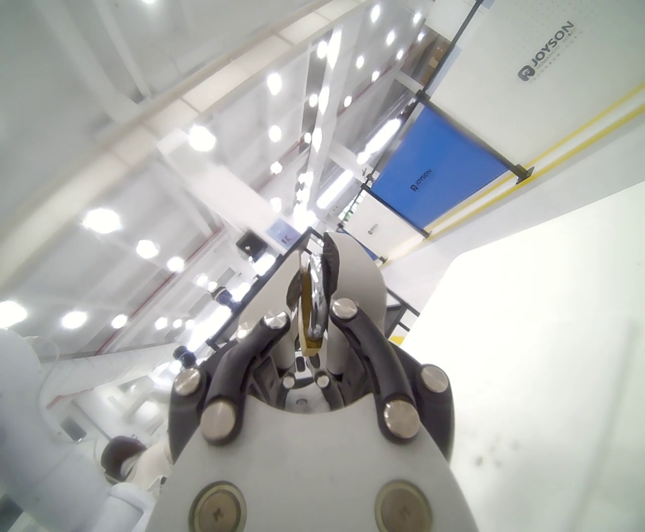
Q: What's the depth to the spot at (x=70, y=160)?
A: The depth is 2.594 meters.
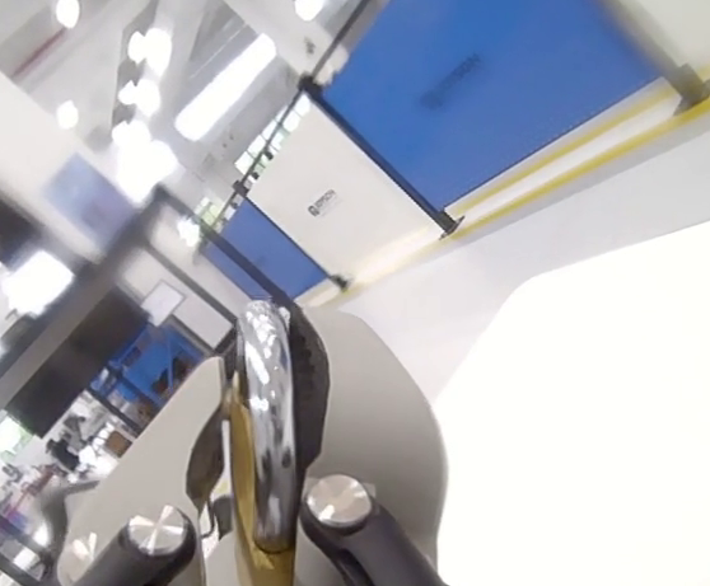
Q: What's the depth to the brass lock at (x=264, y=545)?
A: The depth is 0.104 meters.
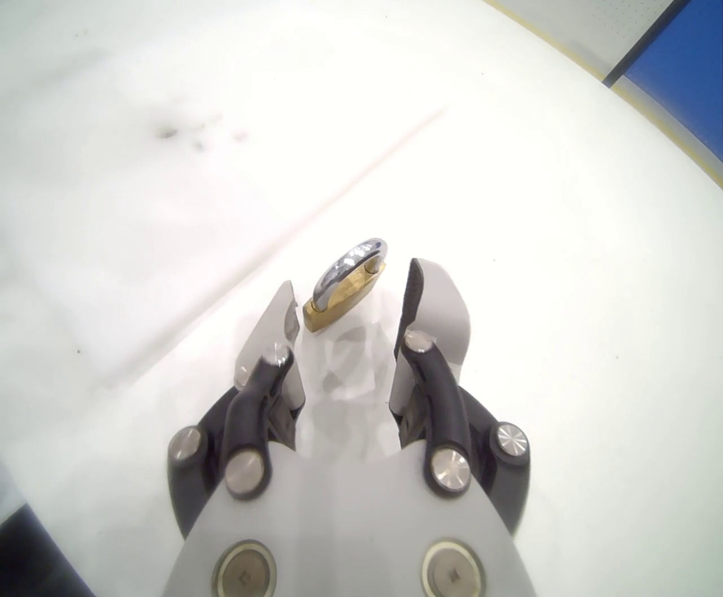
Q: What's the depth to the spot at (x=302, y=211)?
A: The depth is 0.172 meters.
